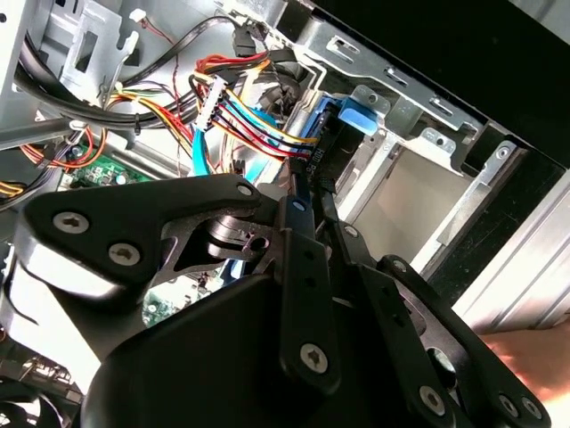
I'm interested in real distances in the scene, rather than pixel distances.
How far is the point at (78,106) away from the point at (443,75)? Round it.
21 centimetres
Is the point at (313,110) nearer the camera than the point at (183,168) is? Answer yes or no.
Yes
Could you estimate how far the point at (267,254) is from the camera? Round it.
10 centimetres
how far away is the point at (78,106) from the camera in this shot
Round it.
22 centimetres
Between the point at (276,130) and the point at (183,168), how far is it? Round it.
18 centimetres
